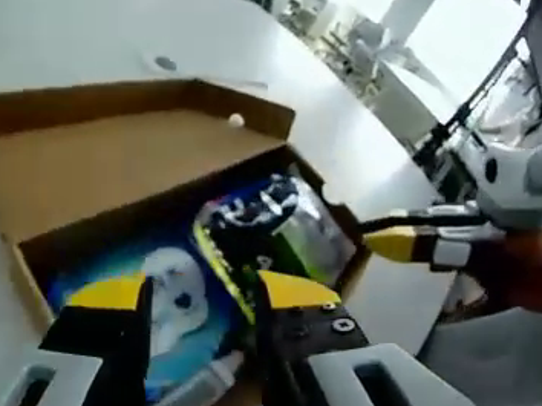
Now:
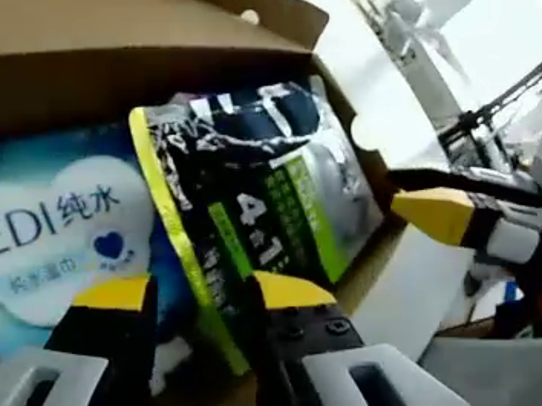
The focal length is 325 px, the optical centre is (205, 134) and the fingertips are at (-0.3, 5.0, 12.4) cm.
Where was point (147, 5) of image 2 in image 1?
[159, 128]
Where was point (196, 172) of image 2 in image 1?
[233, 249]
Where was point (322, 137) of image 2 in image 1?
[302, 205]
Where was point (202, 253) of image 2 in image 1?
[245, 293]
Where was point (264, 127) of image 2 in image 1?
[263, 211]
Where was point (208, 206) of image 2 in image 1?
[242, 267]
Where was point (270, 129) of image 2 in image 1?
[267, 211]
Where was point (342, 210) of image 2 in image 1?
[322, 250]
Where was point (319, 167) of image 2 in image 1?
[303, 227]
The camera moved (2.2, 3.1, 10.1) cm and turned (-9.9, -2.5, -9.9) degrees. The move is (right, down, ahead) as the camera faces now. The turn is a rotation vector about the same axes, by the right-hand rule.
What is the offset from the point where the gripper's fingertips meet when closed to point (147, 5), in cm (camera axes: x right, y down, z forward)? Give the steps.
In image 1: (159, 128)
Lens distortion: too large to triangulate
Depth by eye ≈ 23.0 cm
Right of the camera ≈ -4.4 cm
Down from the camera ≈ -9.7 cm
From the fingertips = (right, down, depth) - fingertips = (-4.4, -9.7, 23.0) - (-0.3, 5.0, 12.4) = (-4.1, -14.7, 10.6) cm
Would closing now pinch that exact spot? no
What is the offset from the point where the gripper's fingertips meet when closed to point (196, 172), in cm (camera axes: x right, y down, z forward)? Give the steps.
In image 1: (233, 249)
Lens distortion: small
Without the rotation = (233, 249) rotated by (9.9, 2.5, 9.9) degrees = (231, 194)
Disparity in x = 231 - 196 = 35 px
Pixels from centre = 231 - 205 = 26 px
Depth = (focal length * move right - pixels from centre * move ahead) / disparity = (325 * 2.2 - 26 * 10.1) / 35 = (715 - 262.6) / 35 = 452.4 / 35 = 12.9 cm
Right of the camera = (x - centre x) * depth / focal length = (196 - 205) * 12.9 / 325 = -0.4 cm
Down from the camera = (y - centre y) * depth / focal length = (172 - 134) * 12.9 / 325 = 1.5 cm
From the fingertips = (right, down, depth) - fingertips = (-0.4, 1.5, 12.9) - (-0.3, 5.0, 12.4) = (-0.1, -3.5, 0.5) cm
Would closing now pinch that exact spot? no
